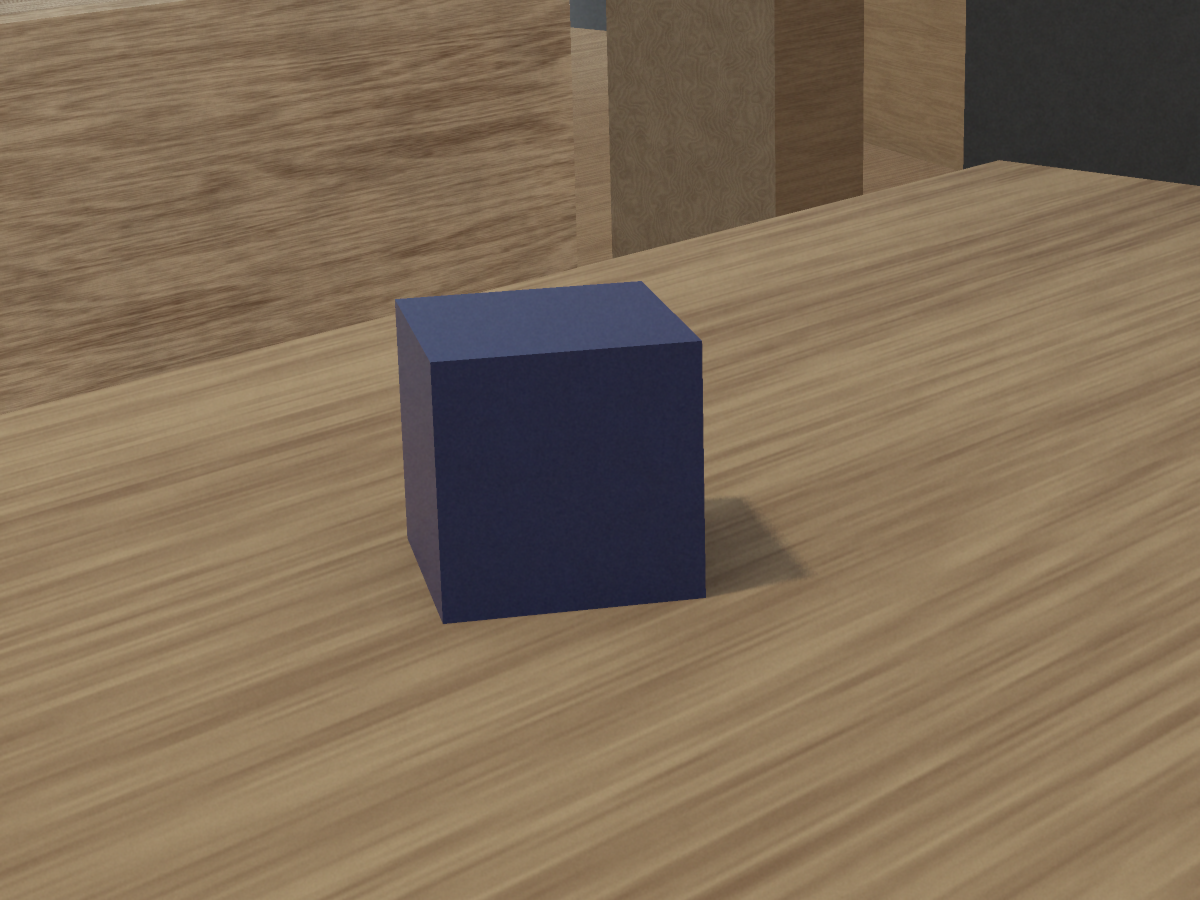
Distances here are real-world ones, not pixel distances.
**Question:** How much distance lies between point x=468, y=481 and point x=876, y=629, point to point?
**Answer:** 6.0 cm

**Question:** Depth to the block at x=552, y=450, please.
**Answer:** 33.7 cm

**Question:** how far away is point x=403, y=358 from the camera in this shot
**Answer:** 36.1 cm

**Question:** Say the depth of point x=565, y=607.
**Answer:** 34.4 cm

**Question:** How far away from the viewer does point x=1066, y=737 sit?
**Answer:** 29.9 cm

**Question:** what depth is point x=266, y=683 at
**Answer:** 32.2 cm

